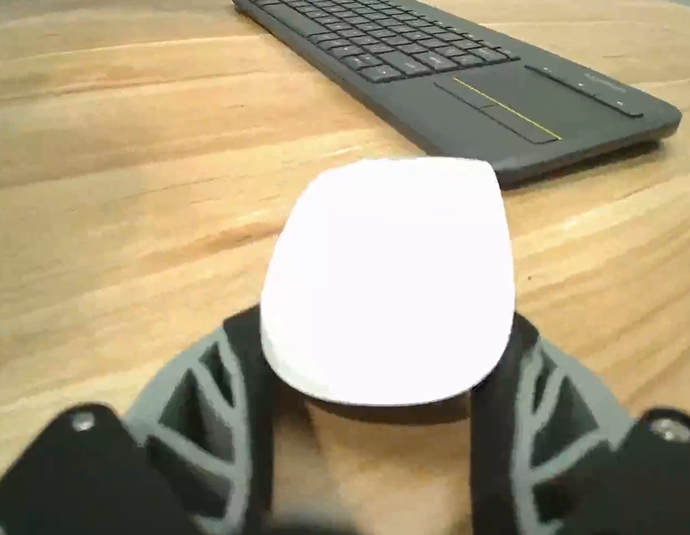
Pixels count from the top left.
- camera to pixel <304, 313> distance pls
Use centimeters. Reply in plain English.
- Depth: 12.2 centimeters.
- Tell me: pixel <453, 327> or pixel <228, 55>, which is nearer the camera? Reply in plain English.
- Going with pixel <453, 327>.
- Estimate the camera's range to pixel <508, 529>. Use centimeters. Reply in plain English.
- About 6.7 centimeters.
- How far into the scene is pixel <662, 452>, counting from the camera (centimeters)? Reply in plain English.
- I'd say 6.9 centimeters.
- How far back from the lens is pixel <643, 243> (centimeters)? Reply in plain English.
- Roughly 17.4 centimeters.
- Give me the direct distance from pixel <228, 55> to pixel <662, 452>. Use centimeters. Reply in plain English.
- Close to 31.3 centimeters.
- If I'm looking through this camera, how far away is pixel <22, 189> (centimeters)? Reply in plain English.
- 17.5 centimeters, roughly.
